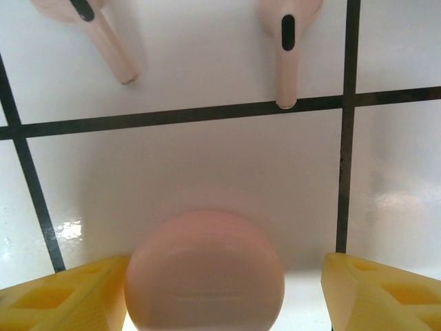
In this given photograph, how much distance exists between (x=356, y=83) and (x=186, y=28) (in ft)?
0.172

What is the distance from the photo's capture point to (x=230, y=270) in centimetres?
7.9

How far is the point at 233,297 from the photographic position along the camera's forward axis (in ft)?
0.262

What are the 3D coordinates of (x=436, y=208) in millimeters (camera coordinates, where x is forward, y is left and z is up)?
(96, -77, -14)

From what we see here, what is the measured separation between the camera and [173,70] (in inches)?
3.02

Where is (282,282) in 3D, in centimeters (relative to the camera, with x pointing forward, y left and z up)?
(8.5, -2.0, -3.6)

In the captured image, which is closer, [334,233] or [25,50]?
[25,50]

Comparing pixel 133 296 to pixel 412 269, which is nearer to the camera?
pixel 133 296

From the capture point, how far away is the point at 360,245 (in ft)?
0.322

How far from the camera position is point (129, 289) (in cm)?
8.1

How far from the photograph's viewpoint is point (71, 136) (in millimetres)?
81

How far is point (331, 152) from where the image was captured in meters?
0.087

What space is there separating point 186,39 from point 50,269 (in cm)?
8.9

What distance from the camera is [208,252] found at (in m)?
0.078

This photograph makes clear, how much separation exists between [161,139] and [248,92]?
1.17 inches

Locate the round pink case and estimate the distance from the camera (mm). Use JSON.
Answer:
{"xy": [205, 272], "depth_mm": 78}

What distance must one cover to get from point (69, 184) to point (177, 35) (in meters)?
0.056
